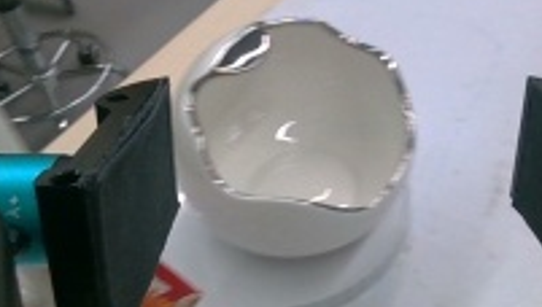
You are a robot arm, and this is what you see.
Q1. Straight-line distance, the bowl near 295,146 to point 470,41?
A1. approx. 20.1 cm

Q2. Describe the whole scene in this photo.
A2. A white, rounded container with a wavy silver rim sits on a pale surface between two open black gripper jaws. A small piece of something red and yellow shows near the bottom, and a teal part is at the left edge. In the upper left, the metal base of what looks like a chair or stool stands on a grey floor.

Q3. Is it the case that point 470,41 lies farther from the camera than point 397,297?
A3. yes

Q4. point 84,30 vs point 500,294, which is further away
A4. point 84,30

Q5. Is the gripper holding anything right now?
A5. No, the gripper's jaws are open and nothing is held between them.

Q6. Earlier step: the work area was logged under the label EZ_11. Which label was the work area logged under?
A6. The work area was logged under the label EZ_11.

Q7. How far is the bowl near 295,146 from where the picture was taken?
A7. approx. 37.1 cm

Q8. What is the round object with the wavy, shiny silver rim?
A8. It is a white bowl or cup-like container with a silver edge.

